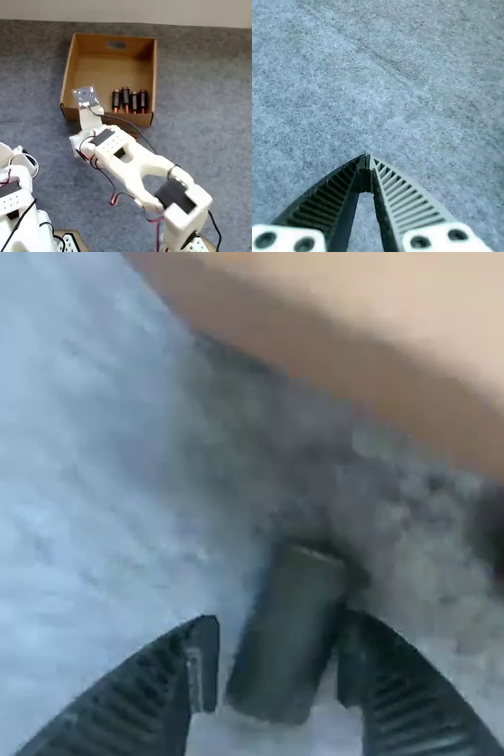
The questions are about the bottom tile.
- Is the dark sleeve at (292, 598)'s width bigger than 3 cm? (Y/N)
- N
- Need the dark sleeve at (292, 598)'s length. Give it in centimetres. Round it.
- Somewhere around 4 cm.
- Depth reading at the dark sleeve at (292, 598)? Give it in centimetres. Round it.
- Estimated at 13 cm.
